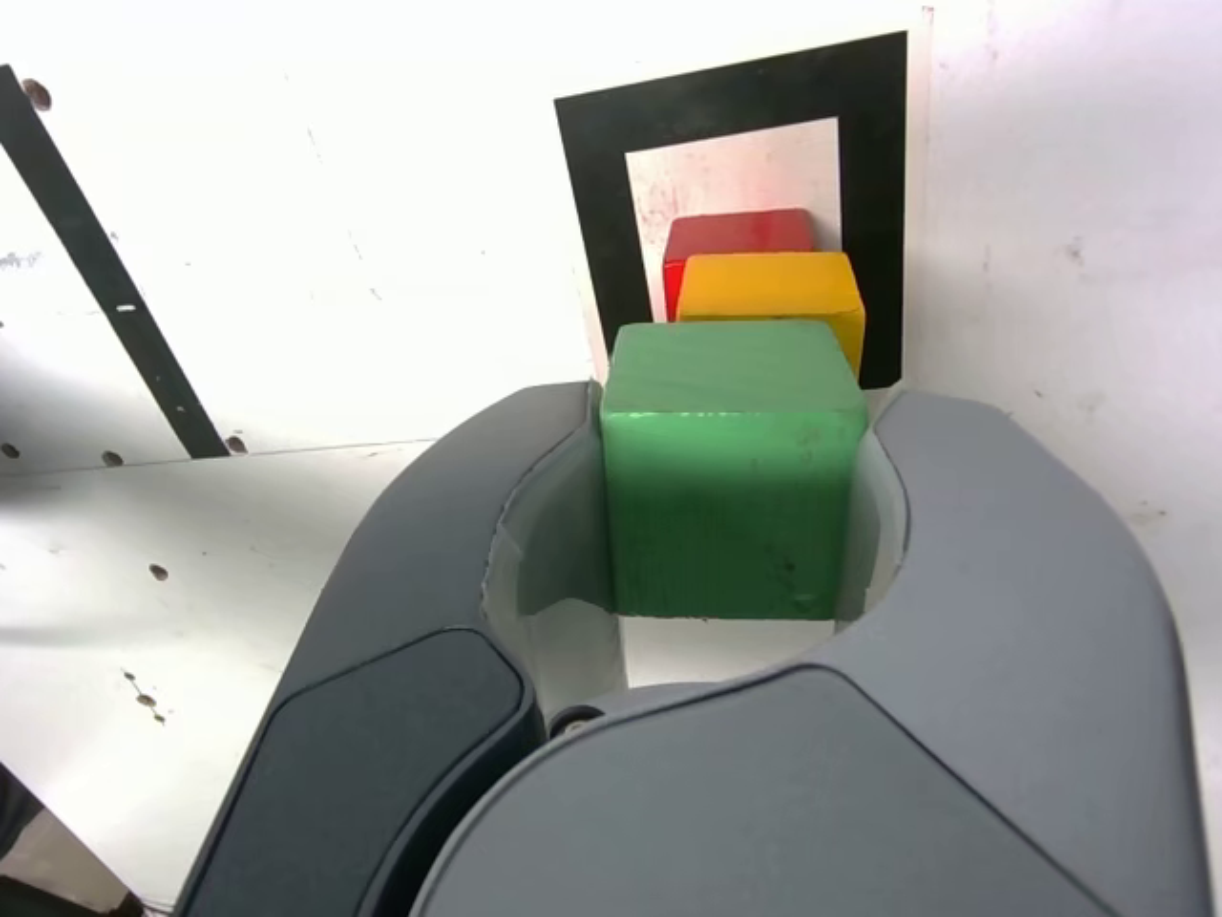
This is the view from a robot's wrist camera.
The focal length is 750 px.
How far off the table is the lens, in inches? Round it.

9in

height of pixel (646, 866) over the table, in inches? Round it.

8in

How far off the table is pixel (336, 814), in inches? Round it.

8in

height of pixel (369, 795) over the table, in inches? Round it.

8in

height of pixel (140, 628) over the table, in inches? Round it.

0in

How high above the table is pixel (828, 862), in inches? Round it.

8in

